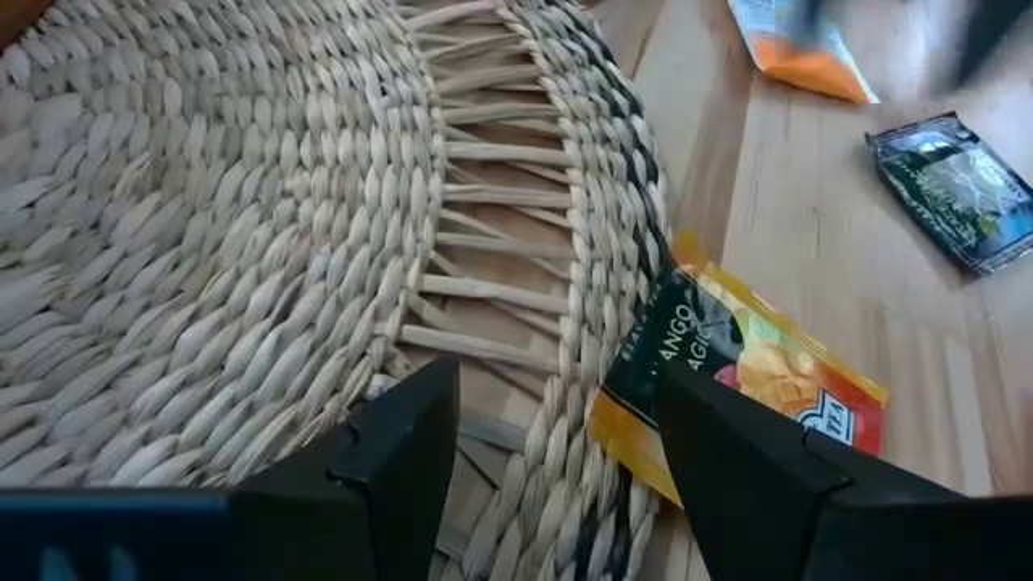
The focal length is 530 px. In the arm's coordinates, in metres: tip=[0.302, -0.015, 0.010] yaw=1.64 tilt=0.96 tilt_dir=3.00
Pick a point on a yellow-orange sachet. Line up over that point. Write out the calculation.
Yellow-orange sachet: at (743, 368)
Spot straight below the gripper: (558, 396)
Offset right in the picture ≈ 0.049 m
Offset up in the picture ≈ 0.013 m
Picture right, in the arm's axes = (cos(yaw), sin(yaw)) = (cos(1.64), sin(1.64)) = (-0.069, 0.998)
Picture up, in the arm's axes = (-sin(yaw), cos(yaw)) = (-0.998, -0.069)
Move = offset right × picture right + offset up × picture up = 0.049 × (-0.069, 0.998) + 0.013 × (-0.998, -0.069) = (-0.016, 0.048) m
Target = tip + move = (0.302, -0.015) + (-0.016, 0.048) = (0.286, 0.033) m
Distance to move = √((-0.016)² + 0.048²) = 0.051 m
Already lined up (within 0.02 m)? 0.051 ≥ 0.02, so no
